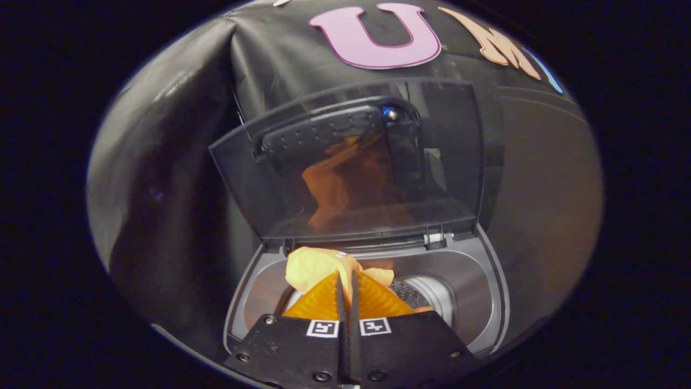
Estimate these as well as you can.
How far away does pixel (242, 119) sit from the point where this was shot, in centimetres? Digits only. 32.6
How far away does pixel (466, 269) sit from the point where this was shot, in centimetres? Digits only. 16.1
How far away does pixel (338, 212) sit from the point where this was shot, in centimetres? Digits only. 21.2
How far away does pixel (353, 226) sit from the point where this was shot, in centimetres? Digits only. 22.2
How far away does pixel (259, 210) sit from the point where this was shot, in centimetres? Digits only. 22.6
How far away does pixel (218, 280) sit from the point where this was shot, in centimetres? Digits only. 27.7
